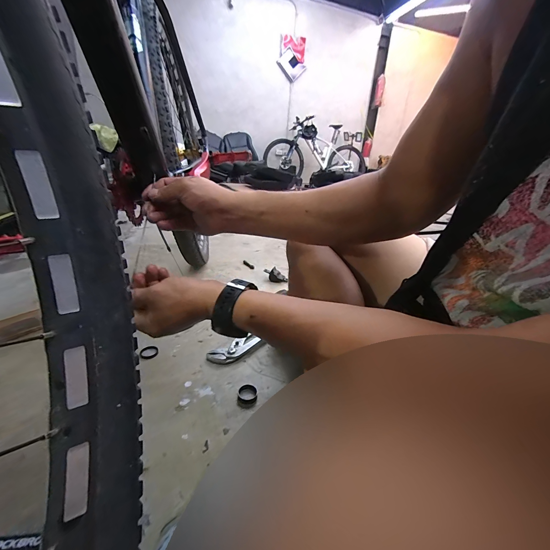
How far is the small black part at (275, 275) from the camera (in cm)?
87.0
